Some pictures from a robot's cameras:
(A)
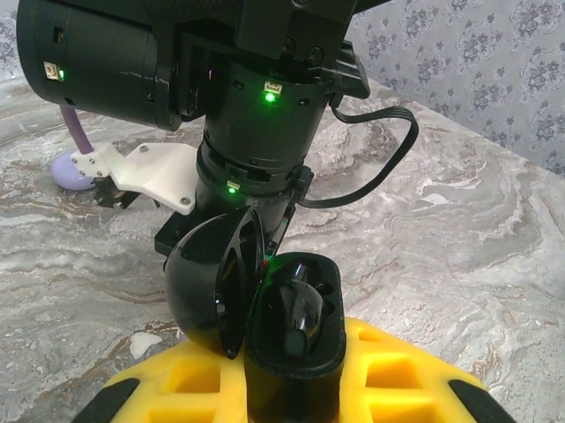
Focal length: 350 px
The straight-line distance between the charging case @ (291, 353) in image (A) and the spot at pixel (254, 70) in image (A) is 11 centimeters.
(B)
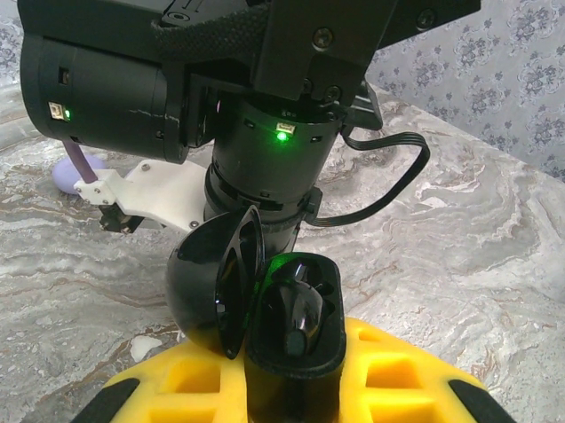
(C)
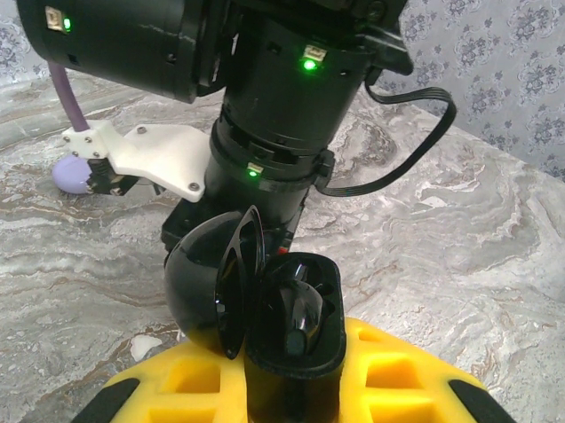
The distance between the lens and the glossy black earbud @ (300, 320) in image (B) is 7 centimeters.
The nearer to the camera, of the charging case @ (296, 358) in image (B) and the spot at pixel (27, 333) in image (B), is the charging case @ (296, 358) in image (B).
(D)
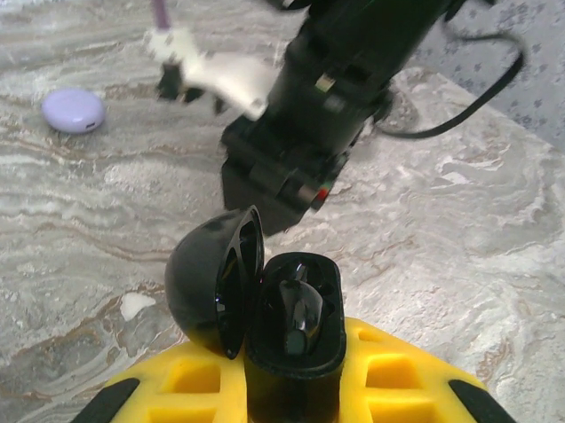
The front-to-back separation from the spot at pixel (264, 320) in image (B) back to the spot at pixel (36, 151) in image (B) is 31 centimeters.
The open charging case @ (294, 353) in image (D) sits 6 centimeters from the camera.
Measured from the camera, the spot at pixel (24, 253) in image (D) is 24 centimeters away.
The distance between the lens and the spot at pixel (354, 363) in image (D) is 7 centimeters.
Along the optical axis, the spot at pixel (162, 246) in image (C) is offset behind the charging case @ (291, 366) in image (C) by 26 centimeters.
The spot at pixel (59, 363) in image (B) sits 24 centimeters from the camera.
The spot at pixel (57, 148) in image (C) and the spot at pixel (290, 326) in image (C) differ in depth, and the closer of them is the spot at pixel (290, 326) in image (C).
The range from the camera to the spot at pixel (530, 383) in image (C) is 29 centimeters.
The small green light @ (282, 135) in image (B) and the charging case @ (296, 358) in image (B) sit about 10 centimeters from each other.
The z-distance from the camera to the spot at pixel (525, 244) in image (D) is 36 centimeters.
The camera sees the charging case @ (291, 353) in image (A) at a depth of 6 centimeters.
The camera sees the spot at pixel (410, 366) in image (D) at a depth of 7 centimeters.
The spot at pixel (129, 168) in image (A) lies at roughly 22 centimeters from the camera.
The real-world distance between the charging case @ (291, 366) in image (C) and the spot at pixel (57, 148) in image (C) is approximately 43 centimeters.
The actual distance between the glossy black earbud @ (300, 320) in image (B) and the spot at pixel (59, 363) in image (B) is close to 25 centimeters.
